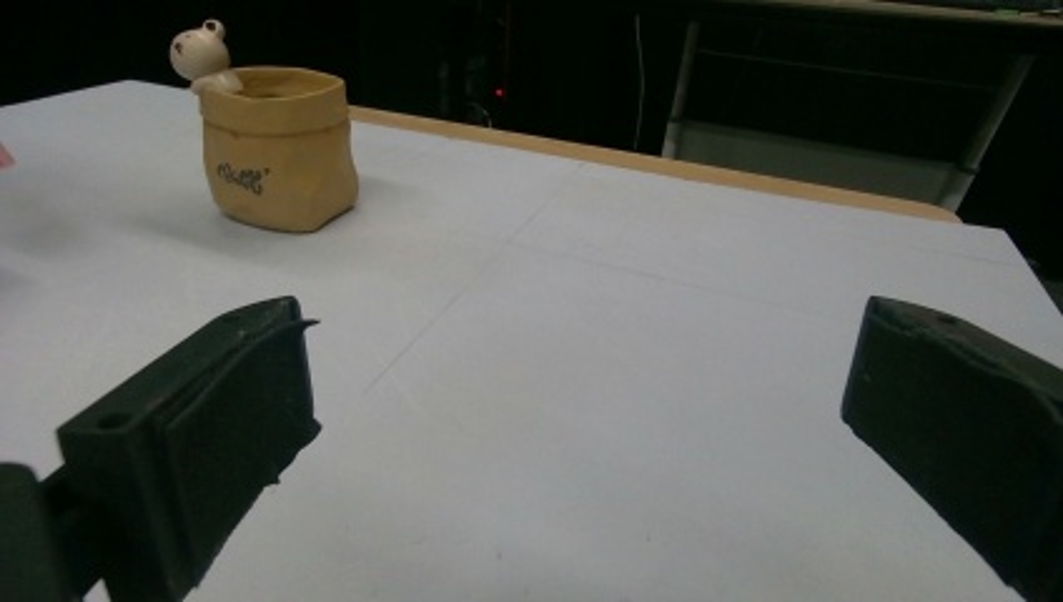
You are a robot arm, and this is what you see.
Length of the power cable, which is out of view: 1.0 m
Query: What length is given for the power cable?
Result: 1.0 m
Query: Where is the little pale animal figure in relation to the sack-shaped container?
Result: The figure is perched on the rim of the sack-shaped container.
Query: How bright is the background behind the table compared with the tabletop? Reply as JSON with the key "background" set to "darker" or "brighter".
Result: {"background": "darker"}
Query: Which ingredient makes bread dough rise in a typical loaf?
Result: Yeast
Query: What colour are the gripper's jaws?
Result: The gripper's jaws are a very dark, blackish green.
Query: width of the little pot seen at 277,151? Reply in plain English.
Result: To grasp the little pot seen at 277,151, the gripper must open about 3.1 in.
